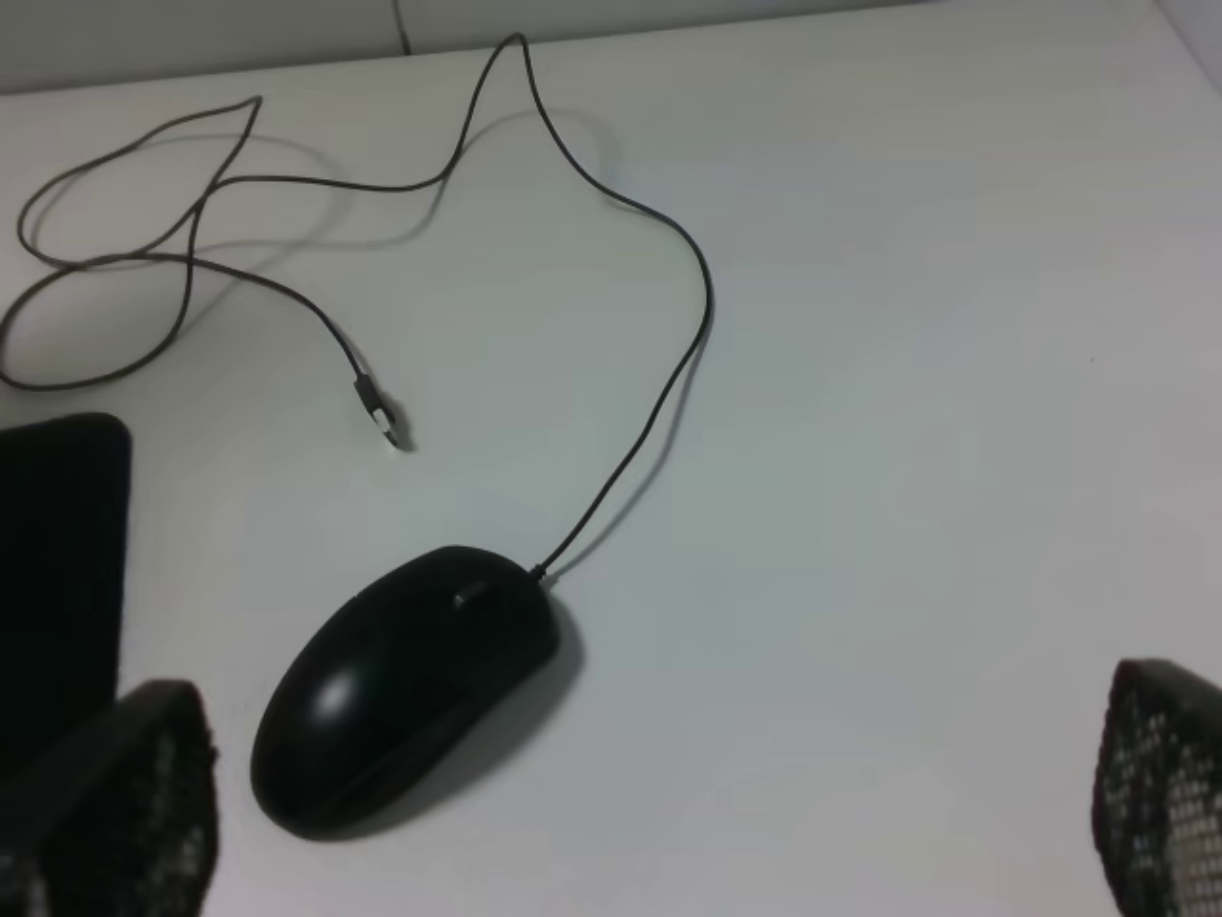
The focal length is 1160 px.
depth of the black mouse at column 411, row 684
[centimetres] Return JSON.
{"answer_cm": 36.8}
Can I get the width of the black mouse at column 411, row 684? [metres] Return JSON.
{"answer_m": 0.059}
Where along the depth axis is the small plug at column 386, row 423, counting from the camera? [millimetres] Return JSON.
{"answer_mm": 472}
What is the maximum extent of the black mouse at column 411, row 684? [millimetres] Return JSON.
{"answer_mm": 111}
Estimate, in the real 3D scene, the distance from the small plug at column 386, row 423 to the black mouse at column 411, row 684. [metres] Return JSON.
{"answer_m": 0.138}
